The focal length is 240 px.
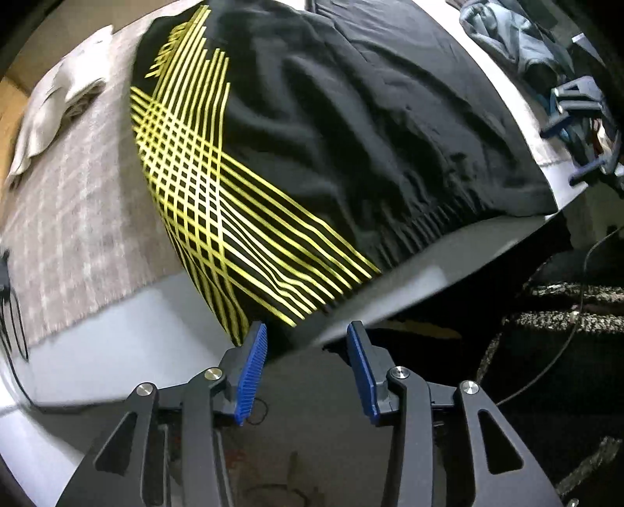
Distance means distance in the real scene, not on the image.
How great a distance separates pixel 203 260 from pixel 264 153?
0.249 ft

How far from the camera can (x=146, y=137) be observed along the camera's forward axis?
0.118 meters

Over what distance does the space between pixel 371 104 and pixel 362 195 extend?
82 millimetres

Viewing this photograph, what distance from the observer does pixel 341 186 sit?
14.8 cm

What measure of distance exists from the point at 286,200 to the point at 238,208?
29 millimetres

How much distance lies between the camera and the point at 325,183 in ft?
0.472

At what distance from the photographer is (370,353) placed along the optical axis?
0.086 meters

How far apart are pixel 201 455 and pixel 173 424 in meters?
0.029

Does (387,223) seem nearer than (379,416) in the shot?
No

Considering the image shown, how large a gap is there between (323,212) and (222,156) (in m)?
0.074

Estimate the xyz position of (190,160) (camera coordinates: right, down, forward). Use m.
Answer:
(-0.075, -0.065, 0.128)

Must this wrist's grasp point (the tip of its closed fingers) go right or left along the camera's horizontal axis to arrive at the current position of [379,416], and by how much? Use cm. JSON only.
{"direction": "right", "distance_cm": 2.2}

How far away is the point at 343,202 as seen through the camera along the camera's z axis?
0.147 m

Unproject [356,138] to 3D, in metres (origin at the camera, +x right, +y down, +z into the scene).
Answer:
(0.032, -0.085, 0.144)

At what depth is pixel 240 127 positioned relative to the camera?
135 mm

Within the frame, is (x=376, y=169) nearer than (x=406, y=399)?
No

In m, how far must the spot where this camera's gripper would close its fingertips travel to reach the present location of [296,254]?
0.043

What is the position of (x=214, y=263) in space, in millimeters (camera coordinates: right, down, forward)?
(-52, -1, 125)

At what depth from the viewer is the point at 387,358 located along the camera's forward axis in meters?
0.083

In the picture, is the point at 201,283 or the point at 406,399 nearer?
the point at 406,399

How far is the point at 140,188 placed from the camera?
143mm

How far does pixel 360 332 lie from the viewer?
0.330 ft

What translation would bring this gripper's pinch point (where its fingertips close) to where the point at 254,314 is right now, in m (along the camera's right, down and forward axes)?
(-0.030, -0.007, 0.000)

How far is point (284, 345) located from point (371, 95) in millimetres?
196
